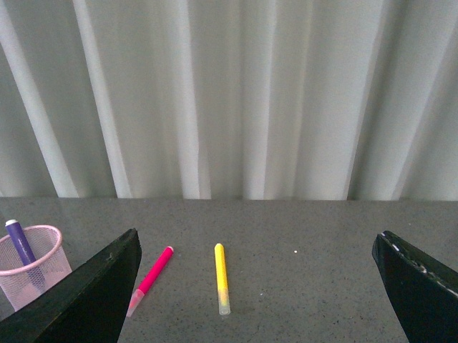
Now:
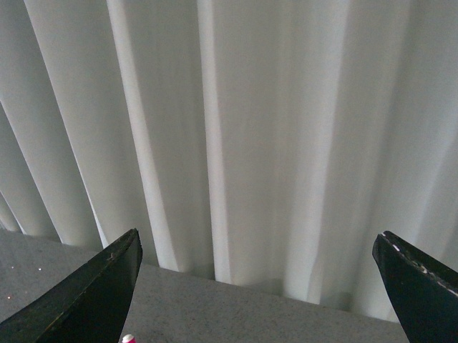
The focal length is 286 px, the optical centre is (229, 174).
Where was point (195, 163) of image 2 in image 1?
[77, 76]
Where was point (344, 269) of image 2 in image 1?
[228, 162]
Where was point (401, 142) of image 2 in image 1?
[248, 30]
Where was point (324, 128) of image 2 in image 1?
[181, 12]
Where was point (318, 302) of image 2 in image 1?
[210, 195]
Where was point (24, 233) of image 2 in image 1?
out of view
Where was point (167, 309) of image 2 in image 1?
[67, 222]
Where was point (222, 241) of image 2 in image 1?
[114, 148]
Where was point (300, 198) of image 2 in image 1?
[177, 91]
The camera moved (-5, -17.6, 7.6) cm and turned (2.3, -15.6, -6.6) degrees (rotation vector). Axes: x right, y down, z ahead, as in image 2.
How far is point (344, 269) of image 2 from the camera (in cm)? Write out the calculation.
Match in image 1: (228, 162)
Lens distortion: small
Corrected for the turn = (228, 162) rotated by (-2.3, 15.6, 6.6) degrees = (308, 178)
Disparity in y = 178 - 269 = -91 px
Pixels from centre = 178 - 174 = 4 px
Depth = (focal length × move down - pixels from centre × move ahead) / disparity = (286 × (-17.6) - 4 × 7.6) / (-91) = (-5033.6 - 30.4) / (-91) = -5064 / (-91) = 55.6 cm
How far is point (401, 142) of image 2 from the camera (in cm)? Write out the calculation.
Match in image 1: (248, 30)
Lens distortion: small
Corrected for the turn = (248, 30) rotated by (-2.3, 15.6, 6.6) degrees = (345, 43)
Disparity in y = 43 - 142 = -99 px
Pixels from centre = 43 - 174 = -131 px
Depth = (focal length × move down - pixels from centre × move ahead) / disparity = (286 × (-17.6) - (-131) × 7.6) / (-99) = (-5033.6 - (-995.6)) / (-99) = -4038 / (-99) = 40.8 cm
